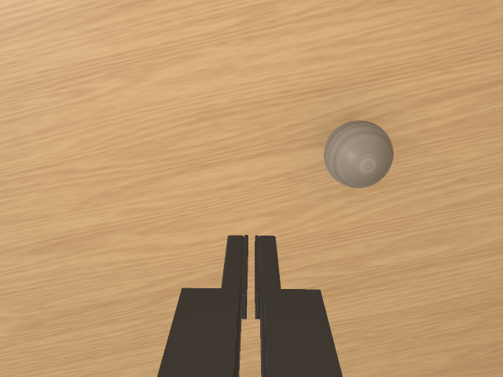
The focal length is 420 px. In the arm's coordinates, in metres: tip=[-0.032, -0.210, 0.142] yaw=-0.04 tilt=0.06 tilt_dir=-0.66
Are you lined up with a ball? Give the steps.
Ball: at (358, 154)
Going straight down, the gripper lands at: (244, 155)
Error right in the picture ≈ 0.061 m
Error up in the picture ≈ 0.012 m
Picture right, in the arm's axes = (cos(yaw), sin(yaw)) = (cos(-0.04), sin(-0.04)) = (0.999, -0.040)
Picture up, in the arm's axes = (-sin(yaw), cos(yaw)) = (0.040, 0.999)
Move = error right · picture right + error up · picture up = 0.061 · (0.999, -0.040) + 0.012 · (0.040, 0.999) = (0.061, 0.010) m
Goal = tip + move = (-0.032, -0.210) + (0.061, 0.010) = (0.029, -0.200) m
Length of the move = √(0.061² + 0.010²) = 0.062 m
Lined up (within 0.02 m)? 0.062 ≥ 0.02, so no
